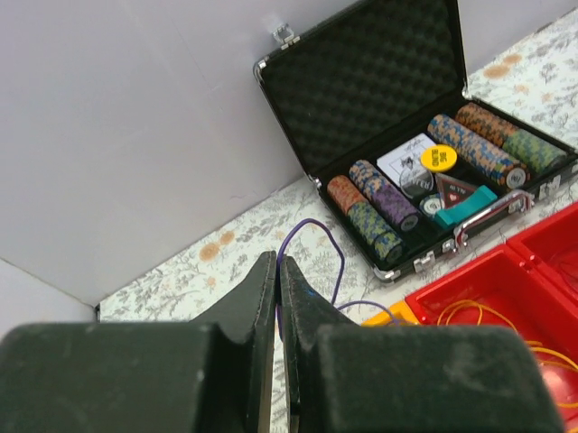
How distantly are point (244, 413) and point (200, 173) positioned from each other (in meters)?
0.547

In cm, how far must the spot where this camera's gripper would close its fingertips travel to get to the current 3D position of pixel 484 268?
30.3

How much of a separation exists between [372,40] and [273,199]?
306 mm

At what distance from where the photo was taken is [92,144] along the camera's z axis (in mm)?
486

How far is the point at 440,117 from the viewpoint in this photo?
55.0 cm

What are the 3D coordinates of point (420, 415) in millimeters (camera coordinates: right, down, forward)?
(11, 16, 29)

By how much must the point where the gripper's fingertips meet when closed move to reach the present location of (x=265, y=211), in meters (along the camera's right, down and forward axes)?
(-0.029, -0.033, 0.496)

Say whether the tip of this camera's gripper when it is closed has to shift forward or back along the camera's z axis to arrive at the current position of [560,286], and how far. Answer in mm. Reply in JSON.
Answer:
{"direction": "forward", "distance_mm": 168}

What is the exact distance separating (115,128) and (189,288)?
27.9 cm

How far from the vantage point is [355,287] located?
484 millimetres

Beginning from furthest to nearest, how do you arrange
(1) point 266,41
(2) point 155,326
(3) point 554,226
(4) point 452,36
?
(4) point 452,36
(1) point 266,41
(3) point 554,226
(2) point 155,326

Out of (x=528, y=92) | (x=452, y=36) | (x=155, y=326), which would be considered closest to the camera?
(x=155, y=326)

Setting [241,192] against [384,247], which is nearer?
[384,247]

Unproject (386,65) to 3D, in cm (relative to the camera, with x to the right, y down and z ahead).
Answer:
(15.5, -23.0, 52.4)

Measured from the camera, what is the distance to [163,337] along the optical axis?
0.033m

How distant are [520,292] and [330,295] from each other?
223mm

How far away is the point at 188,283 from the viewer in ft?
2.007

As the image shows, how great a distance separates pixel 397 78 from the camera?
1.778 feet

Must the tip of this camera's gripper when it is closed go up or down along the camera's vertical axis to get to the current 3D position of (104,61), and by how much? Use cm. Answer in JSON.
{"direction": "up", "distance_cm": 21.2}

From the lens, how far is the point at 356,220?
0.499 meters

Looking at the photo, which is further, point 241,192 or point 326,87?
point 241,192

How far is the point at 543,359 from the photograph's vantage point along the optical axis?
350 millimetres

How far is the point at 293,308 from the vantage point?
86 mm

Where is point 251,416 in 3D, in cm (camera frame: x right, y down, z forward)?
(-0.5, 3.5, 6.2)

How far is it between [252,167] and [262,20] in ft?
0.747

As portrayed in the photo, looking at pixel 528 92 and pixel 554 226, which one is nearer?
pixel 554 226

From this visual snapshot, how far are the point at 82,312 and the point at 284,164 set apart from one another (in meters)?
0.462
